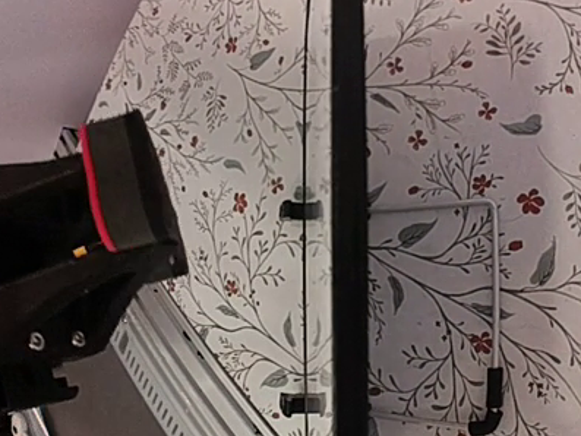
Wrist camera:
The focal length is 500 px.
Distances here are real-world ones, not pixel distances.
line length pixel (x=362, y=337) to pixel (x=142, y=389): 53 centimetres
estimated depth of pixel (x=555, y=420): 26 centimetres
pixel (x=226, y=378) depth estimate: 45 centimetres
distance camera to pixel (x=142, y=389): 54 centimetres
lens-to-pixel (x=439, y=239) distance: 32 centimetres
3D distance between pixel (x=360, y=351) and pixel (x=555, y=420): 26 centimetres
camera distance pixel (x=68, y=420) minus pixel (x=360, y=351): 59 centimetres
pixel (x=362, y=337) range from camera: 8 centimetres
